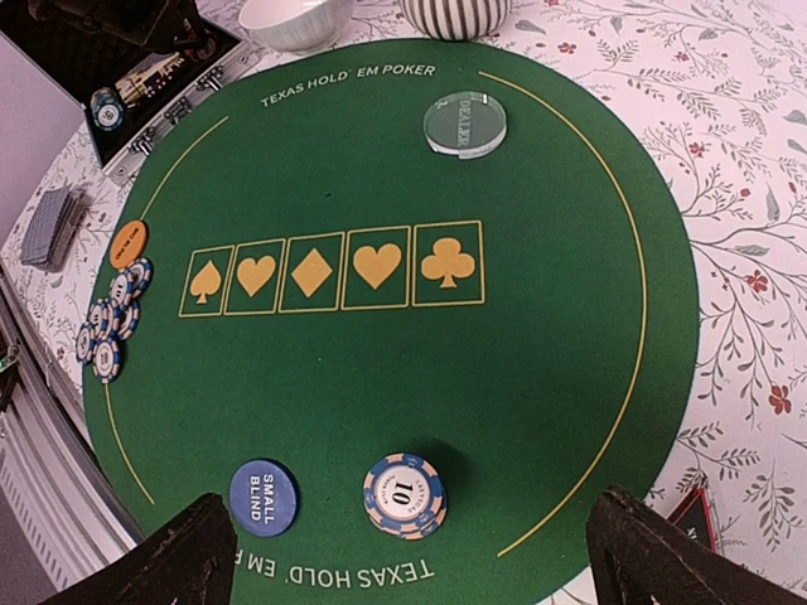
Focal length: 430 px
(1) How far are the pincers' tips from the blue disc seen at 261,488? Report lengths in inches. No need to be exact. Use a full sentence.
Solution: Measured from the fingertips, the blue disc seen at 261,488 is 7 inches away.
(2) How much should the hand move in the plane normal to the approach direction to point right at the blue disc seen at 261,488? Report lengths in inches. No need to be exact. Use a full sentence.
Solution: The in-plane displacement from the gripper axis to the blue disc seen at 261,488 amounts to 3 inches to the left and 4 inches down.
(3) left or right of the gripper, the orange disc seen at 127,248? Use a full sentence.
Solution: To center on the orange disc seen at 127,248, the arm must translate left.
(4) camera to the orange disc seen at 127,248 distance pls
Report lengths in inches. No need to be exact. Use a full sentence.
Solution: The distance from the camera to the orange disc seen at 127,248 is 13 inches.
